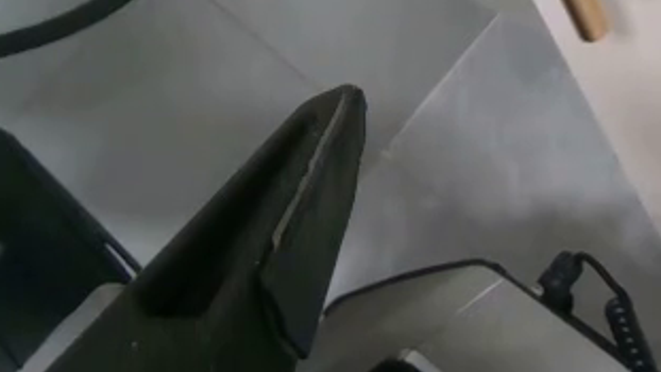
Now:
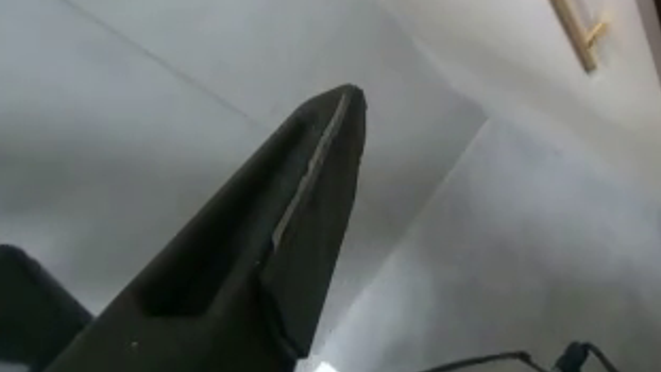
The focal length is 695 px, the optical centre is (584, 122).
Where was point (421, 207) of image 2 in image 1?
[405, 117]
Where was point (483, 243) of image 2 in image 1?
[473, 157]
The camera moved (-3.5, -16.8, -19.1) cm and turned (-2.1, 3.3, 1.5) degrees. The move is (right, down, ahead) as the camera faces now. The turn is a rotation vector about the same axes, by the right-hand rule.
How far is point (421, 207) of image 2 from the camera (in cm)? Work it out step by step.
Same point in image 1: (405, 117)
Lens distortion: small
Without the rotation = (405, 117) rotated by (2.1, -3.3, -1.5) degrees = (361, 97)
Disparity in y = 97 - 207 = -110 px
Pixels from centre = 97 - 122 = -25 px
Depth = (focal length · move down - pixels from centre · move ahead) / disparity = (695 · (-16.8) - (-25) · (-19.1)) / (-110) = (-11676 - 477.5) / (-110) = -12153.5 / (-110) = 110.5 cm
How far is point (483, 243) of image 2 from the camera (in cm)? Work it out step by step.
Same point in image 1: (473, 157)
Lens distortion: small
Without the rotation = (473, 157) rotated by (2.1, -3.3, -1.5) degrees = (432, 135)
Disparity in y = 135 - 243 = -108 px
Pixels from centre = 135 - 122 = 13 px
Depth = (focal length · move down - pixels from centre · move ahead) / disparity = (695 · (-16.8) - 13 · (-19.1)) / (-108) = (-11676 - (-248.3)) / (-108) = -11427.7 / (-108) = 105.8 cm
